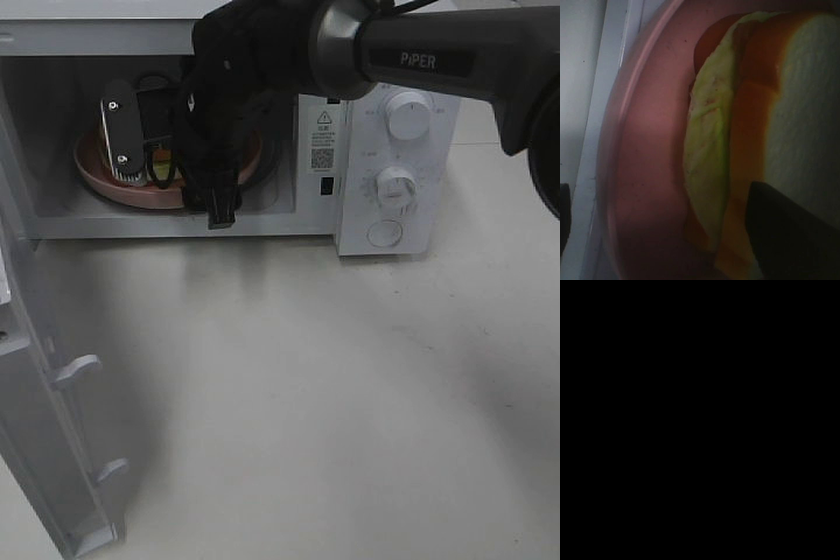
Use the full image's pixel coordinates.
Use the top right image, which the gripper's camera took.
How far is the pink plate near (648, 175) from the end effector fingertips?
about 4 centimeters
